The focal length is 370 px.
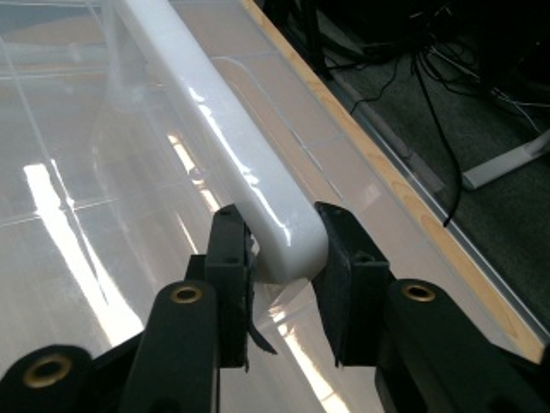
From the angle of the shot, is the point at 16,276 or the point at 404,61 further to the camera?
the point at 404,61

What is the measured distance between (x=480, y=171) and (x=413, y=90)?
0.425 metres

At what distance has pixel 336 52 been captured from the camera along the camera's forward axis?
1.558 metres

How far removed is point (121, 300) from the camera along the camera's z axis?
23.1 centimetres

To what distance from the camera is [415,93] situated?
155.3cm

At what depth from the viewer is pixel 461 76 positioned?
166.6cm

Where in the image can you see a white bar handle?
(231, 147)

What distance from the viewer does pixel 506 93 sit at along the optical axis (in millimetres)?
1663

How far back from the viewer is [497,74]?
5.058 ft

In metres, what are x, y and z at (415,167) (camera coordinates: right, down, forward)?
(0.490, -0.136, 1.348)

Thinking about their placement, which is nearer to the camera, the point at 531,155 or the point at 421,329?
the point at 421,329

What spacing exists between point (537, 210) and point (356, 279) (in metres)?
1.589

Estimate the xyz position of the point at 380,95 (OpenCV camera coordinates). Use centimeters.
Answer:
(41.3, -43.7, 150.0)

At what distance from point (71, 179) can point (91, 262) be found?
6.7cm

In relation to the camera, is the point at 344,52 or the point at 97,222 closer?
the point at 97,222

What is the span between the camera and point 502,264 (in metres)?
1.233

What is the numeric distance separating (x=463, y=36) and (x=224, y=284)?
2.095 metres

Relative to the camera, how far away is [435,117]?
1500 millimetres
